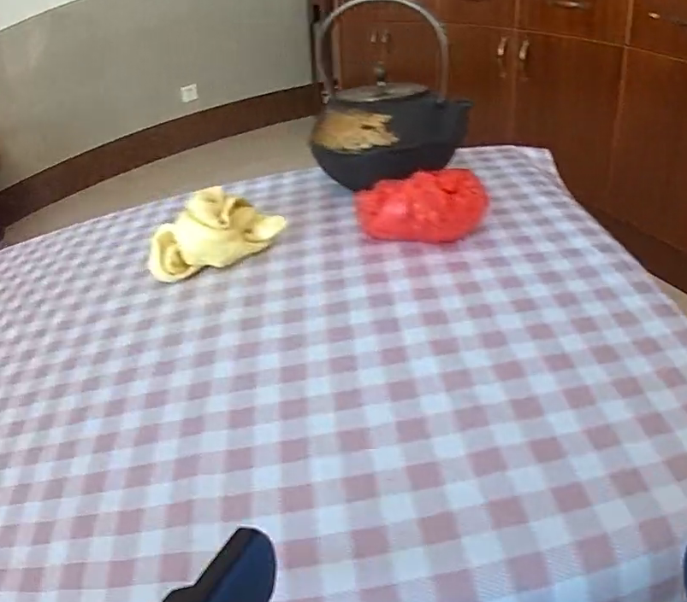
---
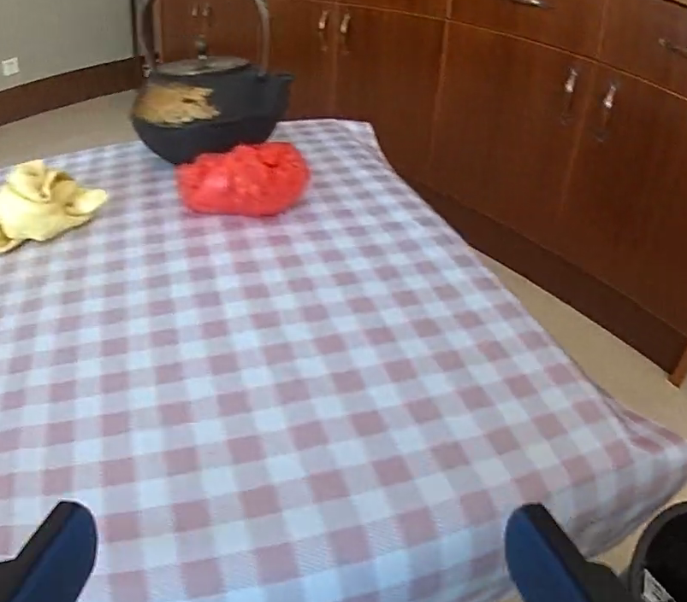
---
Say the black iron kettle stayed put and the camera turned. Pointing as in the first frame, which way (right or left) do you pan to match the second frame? right
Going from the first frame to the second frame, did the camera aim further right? yes
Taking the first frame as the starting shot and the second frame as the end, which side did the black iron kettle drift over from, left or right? right
